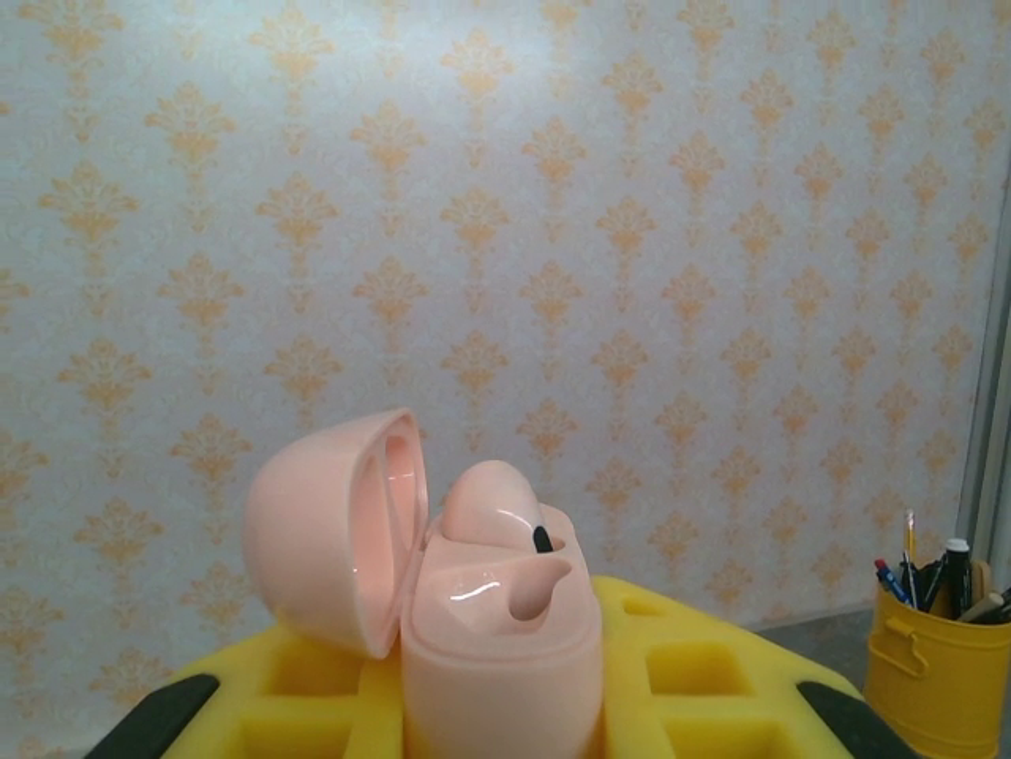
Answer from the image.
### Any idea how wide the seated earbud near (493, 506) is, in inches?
0.5 inches

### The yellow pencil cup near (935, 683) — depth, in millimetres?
461 millimetres

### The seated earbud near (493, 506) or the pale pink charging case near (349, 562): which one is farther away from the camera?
the seated earbud

